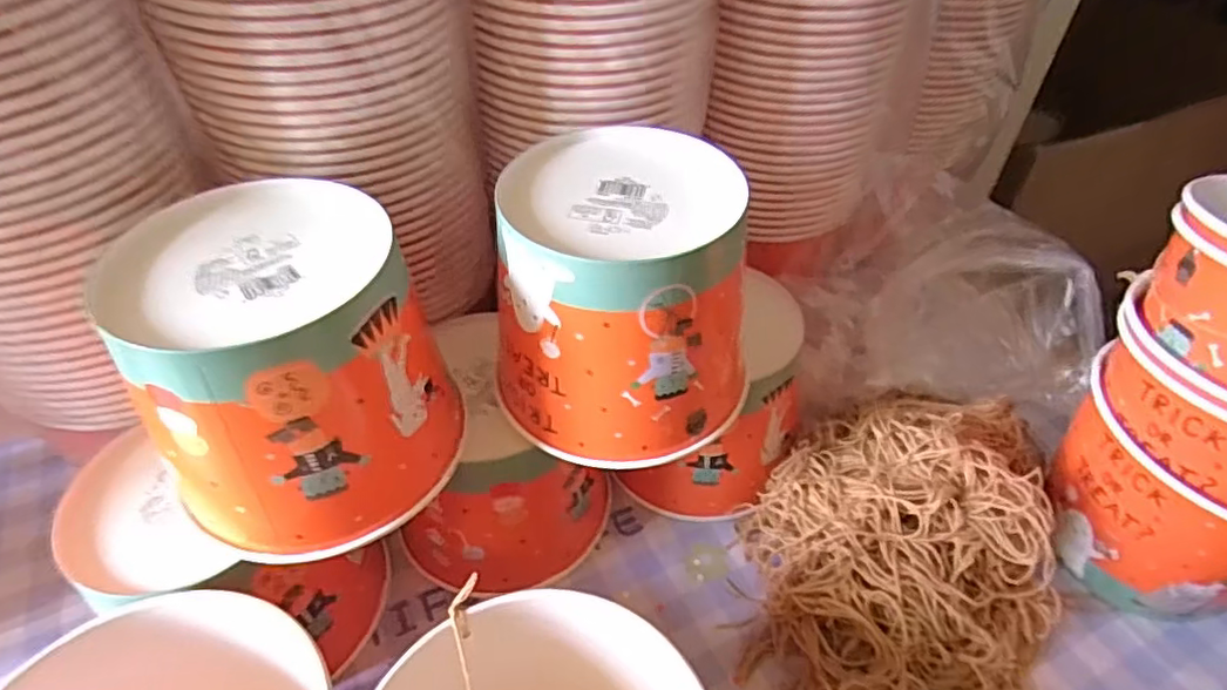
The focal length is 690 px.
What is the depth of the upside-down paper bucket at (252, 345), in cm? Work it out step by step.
Opposite edges: (204, 193), (373, 541)
Actual size ≈ 20.2 cm
Apparent size = √((373 - 204)² + (541 - 193)²) = 387 px
Depth = focal length × actual size / apparent size = 690 × 20.2 / 387 = 36.0 cm
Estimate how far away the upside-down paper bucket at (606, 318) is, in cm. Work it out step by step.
Opposite edges: (621, 125), (621, 471)
Actual size ≈ 20.0 cm
Apparent size = 471 - 125 = 346 px
Depth = focal length × actual size / apparent size = 690 × 20.0 / 346 = 39.9 cm
